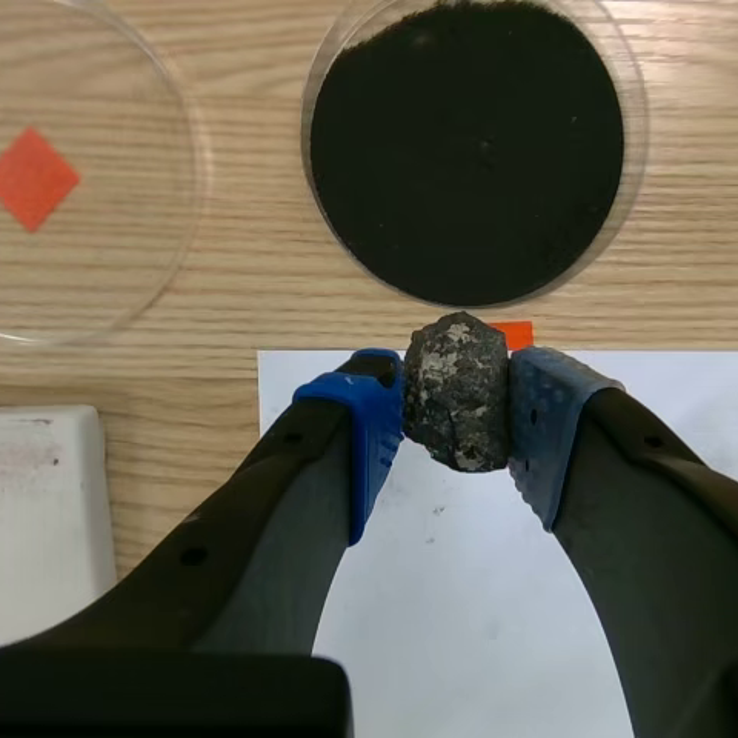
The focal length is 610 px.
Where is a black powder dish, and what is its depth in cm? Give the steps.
Position in the image: (469, 146)
Endpoints: (308, 167), (623, 140)
Size in the image = √((623 − 308)² + (167 − 140)²) = 316 px
Real size ≈ 8.5 cm
Distance = focal length × real size ÷ size in the image = 610 × 8.5 ÷ 316 = 16.4 cm
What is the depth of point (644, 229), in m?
0.168
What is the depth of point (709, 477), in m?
0.087
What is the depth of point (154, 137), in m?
0.161
